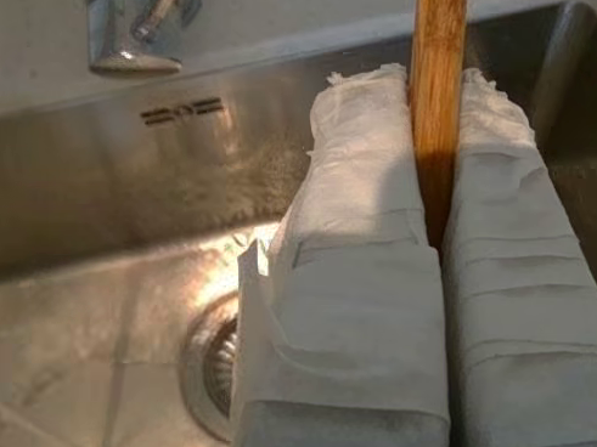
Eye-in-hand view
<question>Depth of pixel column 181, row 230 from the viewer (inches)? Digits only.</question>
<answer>24.6</answer>
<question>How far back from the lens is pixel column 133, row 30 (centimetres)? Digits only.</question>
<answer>38.2</answer>
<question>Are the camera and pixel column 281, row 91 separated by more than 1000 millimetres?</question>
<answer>No</answer>
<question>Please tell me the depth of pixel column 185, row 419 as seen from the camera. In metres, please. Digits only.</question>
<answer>0.609</answer>
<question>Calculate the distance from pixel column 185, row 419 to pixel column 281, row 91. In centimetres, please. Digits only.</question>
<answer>27.1</answer>
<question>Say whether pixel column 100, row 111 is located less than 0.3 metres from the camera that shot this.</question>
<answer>No</answer>
